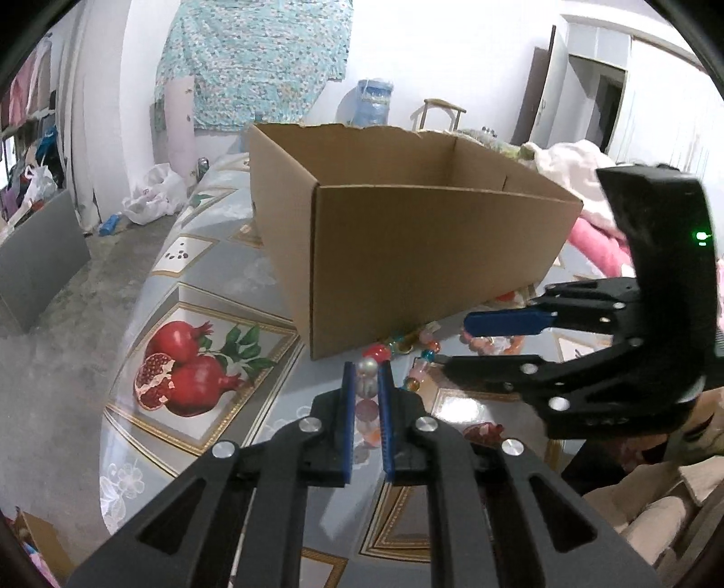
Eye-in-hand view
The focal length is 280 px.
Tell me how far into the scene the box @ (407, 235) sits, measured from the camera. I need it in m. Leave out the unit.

0.132

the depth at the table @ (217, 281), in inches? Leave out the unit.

8.3

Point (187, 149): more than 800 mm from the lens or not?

yes

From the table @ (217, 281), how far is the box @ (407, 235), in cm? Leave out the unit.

16.5

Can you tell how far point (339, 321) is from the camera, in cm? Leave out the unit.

15.6

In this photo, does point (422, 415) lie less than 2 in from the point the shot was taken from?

no

